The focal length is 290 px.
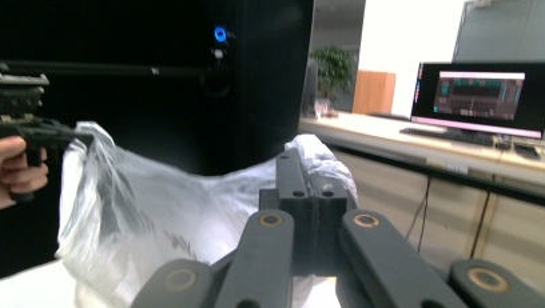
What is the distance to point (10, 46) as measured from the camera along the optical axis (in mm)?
1020

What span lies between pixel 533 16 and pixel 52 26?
3894 millimetres

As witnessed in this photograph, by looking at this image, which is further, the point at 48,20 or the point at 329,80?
the point at 329,80

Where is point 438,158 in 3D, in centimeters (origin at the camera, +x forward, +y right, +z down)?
(130.8, 75.7, 1.8)

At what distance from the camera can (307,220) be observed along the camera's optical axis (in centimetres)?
8.2

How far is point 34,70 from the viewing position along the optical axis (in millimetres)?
1051

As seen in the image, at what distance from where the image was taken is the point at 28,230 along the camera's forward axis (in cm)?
110.6

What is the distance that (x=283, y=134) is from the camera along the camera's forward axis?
5.032 ft

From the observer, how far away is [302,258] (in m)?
0.080

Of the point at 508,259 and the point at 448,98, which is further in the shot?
the point at 448,98

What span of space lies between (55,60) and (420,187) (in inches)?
65.97

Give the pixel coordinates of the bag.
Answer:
(152, 216)

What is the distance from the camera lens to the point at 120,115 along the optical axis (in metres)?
1.292

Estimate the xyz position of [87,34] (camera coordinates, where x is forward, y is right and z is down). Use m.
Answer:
(1.165, -0.742, -0.483)

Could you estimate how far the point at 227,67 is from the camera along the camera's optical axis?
5.034ft

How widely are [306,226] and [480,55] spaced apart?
398.2 cm

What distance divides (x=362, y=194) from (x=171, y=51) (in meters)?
1.260

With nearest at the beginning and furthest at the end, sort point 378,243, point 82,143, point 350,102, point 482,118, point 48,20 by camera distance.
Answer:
1. point 378,243
2. point 82,143
3. point 48,20
4. point 482,118
5. point 350,102
